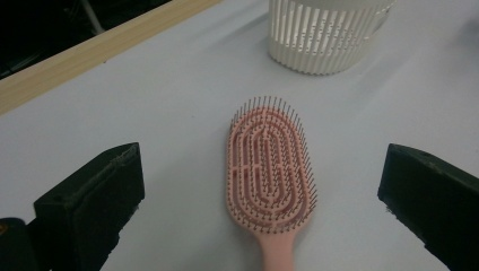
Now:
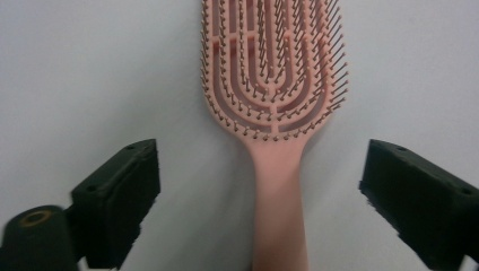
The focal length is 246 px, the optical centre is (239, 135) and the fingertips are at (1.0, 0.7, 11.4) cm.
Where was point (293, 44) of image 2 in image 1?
[283, 172]
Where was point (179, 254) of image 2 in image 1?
out of view
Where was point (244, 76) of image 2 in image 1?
[253, 191]
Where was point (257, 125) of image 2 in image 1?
[262, 223]
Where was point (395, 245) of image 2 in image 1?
out of view
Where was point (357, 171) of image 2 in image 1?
[334, 260]
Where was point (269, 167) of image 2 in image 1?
[271, 250]
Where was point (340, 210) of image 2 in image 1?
out of view
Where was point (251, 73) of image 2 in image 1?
[257, 190]
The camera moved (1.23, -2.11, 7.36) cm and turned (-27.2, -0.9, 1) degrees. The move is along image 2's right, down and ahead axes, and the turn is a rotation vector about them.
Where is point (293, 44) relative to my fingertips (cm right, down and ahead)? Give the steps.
Match in image 1: (283, 172)
Lens distortion: small
Corrected for the turn = (283, 172) rotated by (27.2, 0.9, -1) degrees = (289, 51)
Disparity in y = 51 - 44 = 7 px, too small to triangulate
Depth: about 13.1 cm
Right of the camera = (x - centre x) * depth / focal length = (293 - 239) * 13.1 / 246 = 2.9 cm
Down from the camera = (y - centre y) * depth / focal length = (44 - 135) * 13.1 / 246 = -4.8 cm
From the fingertips = (right, down, depth) - fingertips = (2.9, -4.8, 13.1) - (1.0, 0.7, 11.4) = (1.9, -5.5, 1.7) cm
Between the fingers? no
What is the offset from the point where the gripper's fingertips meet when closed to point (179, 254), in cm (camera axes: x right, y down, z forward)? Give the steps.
Match in image 1: out of view, so can't triangulate
Depth: about 13.3 cm
Right of the camera = (x - centre x) * depth / focal length = (179 - 239) * 13.3 / 246 = -3.2 cm
Down from the camera = (y - centre y) * depth / focal length = (254 - 135) * 13.3 / 246 = 6.4 cm
From the fingertips = (right, down, depth) - fingertips = (-3.2, 6.4, 13.3) - (1.0, 0.7, 11.4) = (-4.2, 5.7, 1.9) cm
Between the fingers? no
